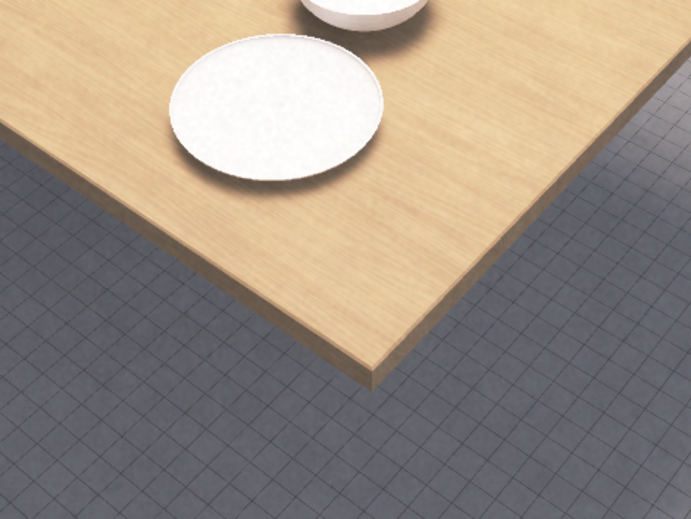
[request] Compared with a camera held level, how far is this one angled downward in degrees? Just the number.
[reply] 50
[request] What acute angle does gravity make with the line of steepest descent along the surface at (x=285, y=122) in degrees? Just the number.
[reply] 90
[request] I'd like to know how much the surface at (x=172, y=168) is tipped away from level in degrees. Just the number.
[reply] 0
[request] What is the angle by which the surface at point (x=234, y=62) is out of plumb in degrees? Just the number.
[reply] 68
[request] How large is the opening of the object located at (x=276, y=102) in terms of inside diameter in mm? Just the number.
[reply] 179
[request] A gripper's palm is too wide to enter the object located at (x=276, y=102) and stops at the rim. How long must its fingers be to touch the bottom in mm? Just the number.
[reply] 13
